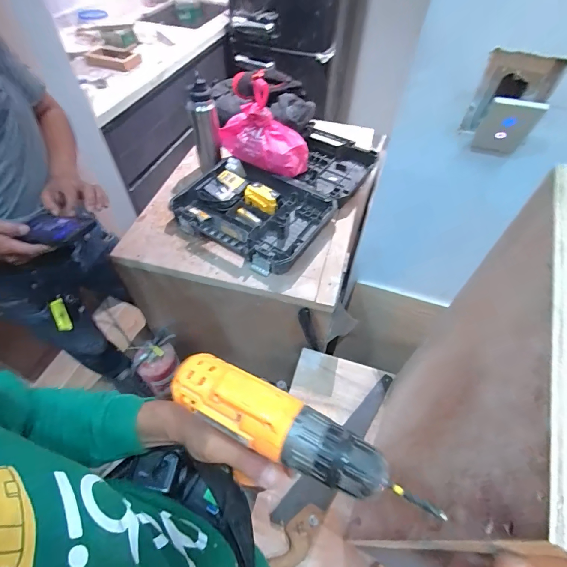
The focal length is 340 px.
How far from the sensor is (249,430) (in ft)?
0.860

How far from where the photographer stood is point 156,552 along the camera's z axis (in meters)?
0.274

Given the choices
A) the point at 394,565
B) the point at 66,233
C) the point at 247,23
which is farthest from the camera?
the point at 247,23

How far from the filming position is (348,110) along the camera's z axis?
195.5 cm

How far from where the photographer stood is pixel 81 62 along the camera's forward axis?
4.772 feet

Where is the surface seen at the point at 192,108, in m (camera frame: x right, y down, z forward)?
(-0.272, -0.522, 1.015)

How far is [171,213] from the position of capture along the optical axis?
103.0cm

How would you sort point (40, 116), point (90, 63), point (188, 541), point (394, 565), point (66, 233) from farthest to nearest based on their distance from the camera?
point (90, 63) > point (40, 116) > point (394, 565) > point (66, 233) > point (188, 541)

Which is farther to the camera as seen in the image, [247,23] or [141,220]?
[247,23]

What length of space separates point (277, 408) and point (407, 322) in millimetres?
984

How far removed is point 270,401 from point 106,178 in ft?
5.197

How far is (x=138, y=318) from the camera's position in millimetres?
1668

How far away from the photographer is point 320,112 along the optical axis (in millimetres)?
1919

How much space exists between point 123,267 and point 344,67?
1.553 metres

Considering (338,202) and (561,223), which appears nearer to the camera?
(561,223)

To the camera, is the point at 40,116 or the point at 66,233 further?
the point at 40,116

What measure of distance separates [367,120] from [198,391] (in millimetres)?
2026

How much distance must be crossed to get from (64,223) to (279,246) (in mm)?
543

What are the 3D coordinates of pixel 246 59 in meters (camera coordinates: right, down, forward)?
(-0.191, -1.169, 1.768)

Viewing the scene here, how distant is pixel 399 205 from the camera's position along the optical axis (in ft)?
3.302

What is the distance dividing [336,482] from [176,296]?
3.026 ft

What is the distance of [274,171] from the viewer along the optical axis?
1.086 meters

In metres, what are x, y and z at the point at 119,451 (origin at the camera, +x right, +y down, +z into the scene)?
(-0.182, 0.187, 0.377)
